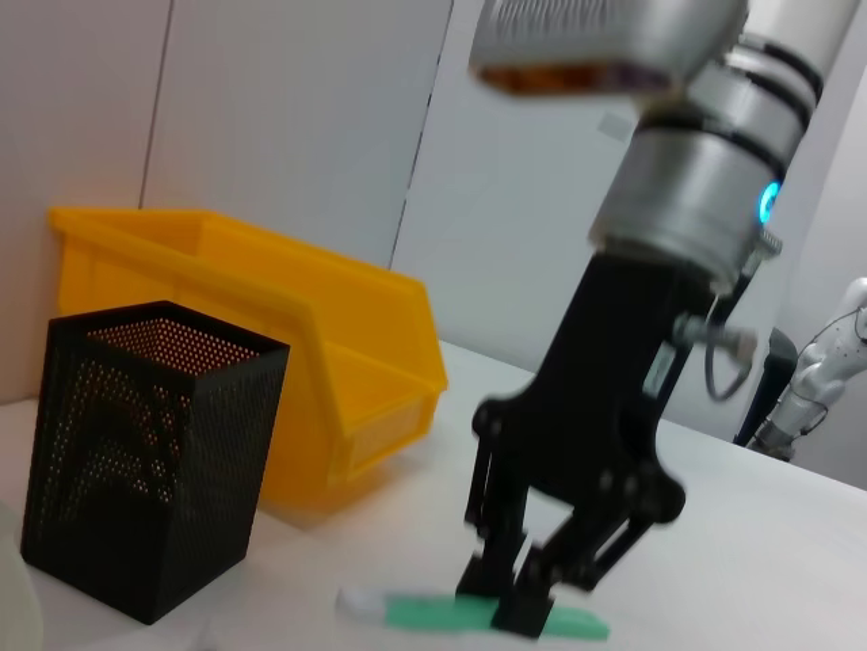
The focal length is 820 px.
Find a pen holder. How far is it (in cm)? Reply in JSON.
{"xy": [151, 463], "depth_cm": 32.7}
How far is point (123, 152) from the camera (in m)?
0.526
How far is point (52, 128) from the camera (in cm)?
47.2
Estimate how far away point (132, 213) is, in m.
0.538
